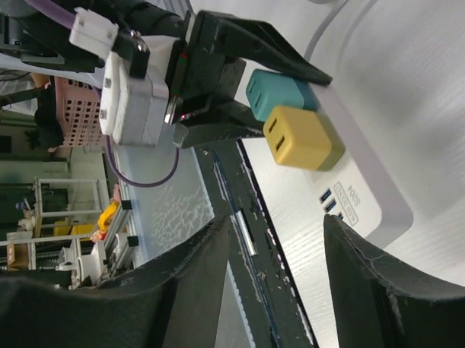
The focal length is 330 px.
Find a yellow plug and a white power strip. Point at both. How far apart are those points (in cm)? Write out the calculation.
Yellow plug: at (305, 144), depth ~ 21.5 cm
White power strip: at (357, 194), depth ~ 21.5 cm
Difference in the image plane ~ 4.7 cm
Depth difference = 21.5 - 21.5 = 0.0 cm
Straight-line distance = sqrt(difference in the image plane**2 + depth difference**2) = sqrt(4.7**2 + 0.0**2) = 4.7 cm
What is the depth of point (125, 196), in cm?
92.9
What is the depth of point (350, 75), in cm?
33.2
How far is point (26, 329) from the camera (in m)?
0.035
